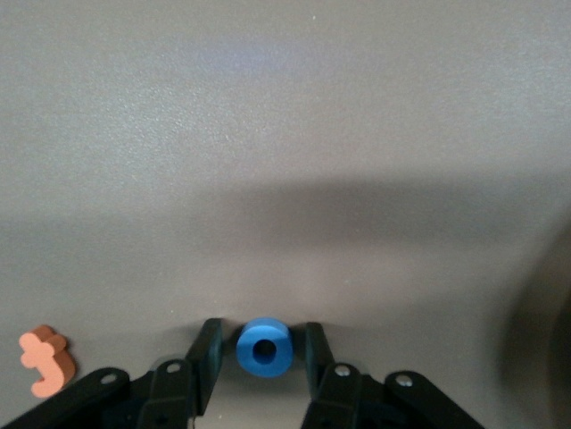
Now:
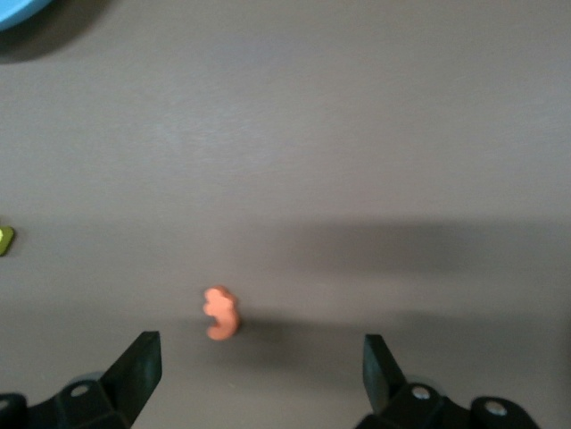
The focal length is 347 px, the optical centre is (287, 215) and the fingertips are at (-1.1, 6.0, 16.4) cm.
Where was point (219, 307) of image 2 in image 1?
[40, 355]
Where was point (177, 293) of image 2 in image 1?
out of view
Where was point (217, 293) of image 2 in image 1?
[33, 338]
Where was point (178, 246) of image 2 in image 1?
out of view
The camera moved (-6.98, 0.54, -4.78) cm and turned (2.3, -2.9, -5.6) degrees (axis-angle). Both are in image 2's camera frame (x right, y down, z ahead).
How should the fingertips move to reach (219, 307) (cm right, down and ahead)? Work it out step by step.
Match in image 1: (40, 355)
Lens distortion: small
With the camera's turn undone = (40, 355) rotated by (-2.3, 2.9, 5.6) degrees = (49, 343)
Shift in x = 49 - 219 = -170 px
Pixels from centre = 49 - 287 = -238 px
Depth = (focal length * move right - pixels from centre * move ahead) / shift = (347 * (-6.98) - (-238) * (-4.78)) / (-170) = (-2422.06 - 1137.64) / (-170) = -3559.7 / (-170) = 20.9 cm
Right of the camera = (x - centre x) * depth / focal length = (219 - 287) * 20.9 / 347 = -4.1 cm
Down from the camera = (y - centre y) * depth / focal length = (307 - 215) * 20.9 / 347 = 5.5 cm
From the fingertips = (right, down, depth) - fingertips = (-4.1, 5.5, 20.9) - (-1.1, 6.0, 16.4) = (-3.0, -0.5, 4.5) cm
Would the fingertips close on that exact spot? no
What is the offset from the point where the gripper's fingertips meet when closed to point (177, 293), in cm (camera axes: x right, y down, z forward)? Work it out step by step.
Match in image 1: out of view, so can't triangulate
Estimated depth ≈ 21.3 cm
Right of the camera = (x - centre x) * depth / focal length = (177 - 287) * 21.3 / 347 = -6.8 cm
Down from the camera = (y - centre y) * depth / focal length = (293 - 215) * 21.3 / 347 = 4.8 cm
From the fingertips = (right, down, depth) - fingertips = (-6.8, 4.8, 21.3) - (-1.1, 6.0, 16.4) = (-5.7, -1.2, 4.9) cm
Would the fingertips close on that exact spot? no
